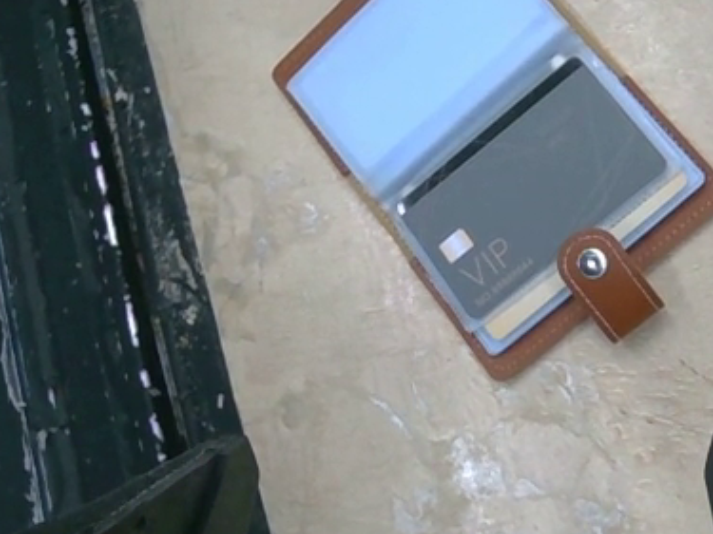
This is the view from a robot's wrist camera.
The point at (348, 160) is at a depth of 32 cm.
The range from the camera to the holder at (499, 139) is 29 cm.
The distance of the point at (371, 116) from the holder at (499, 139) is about 5 cm.
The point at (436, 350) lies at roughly 30 cm from the camera.
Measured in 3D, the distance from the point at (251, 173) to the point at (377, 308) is 8 cm.
